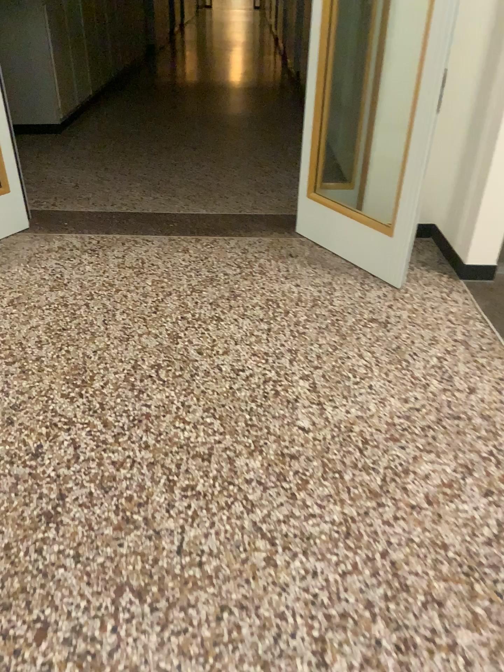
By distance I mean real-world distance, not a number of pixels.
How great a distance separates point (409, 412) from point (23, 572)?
1.44 m

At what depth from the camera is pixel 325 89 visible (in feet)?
10.1

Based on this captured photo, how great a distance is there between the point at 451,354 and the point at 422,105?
1.12m

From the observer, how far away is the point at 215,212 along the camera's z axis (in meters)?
3.79

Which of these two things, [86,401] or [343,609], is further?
[86,401]

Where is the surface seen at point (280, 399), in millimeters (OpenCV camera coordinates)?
(119, 279, 2215)

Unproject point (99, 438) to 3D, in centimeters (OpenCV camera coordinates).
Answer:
(-54, 39, 201)

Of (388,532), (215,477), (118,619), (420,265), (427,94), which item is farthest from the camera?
(420,265)

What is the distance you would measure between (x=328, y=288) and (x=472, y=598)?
5.78ft

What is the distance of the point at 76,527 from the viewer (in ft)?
5.54

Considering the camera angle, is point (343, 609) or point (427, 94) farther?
point (427, 94)

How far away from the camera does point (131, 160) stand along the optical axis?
194 inches

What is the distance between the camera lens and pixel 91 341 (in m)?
2.52

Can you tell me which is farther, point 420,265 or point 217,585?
point 420,265

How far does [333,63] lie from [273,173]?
1343 millimetres

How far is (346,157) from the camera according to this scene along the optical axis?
3.62 metres

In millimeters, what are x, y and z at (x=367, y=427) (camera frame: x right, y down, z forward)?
(436, 371, 2086)

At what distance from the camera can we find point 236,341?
100 inches

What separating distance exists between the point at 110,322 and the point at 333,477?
1.34 m

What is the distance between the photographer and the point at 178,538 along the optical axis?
167cm

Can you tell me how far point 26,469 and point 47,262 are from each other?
1.63 metres

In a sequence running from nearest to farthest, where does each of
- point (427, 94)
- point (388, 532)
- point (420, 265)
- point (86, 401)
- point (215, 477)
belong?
1. point (388, 532)
2. point (215, 477)
3. point (86, 401)
4. point (427, 94)
5. point (420, 265)

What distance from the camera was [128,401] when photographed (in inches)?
85.8
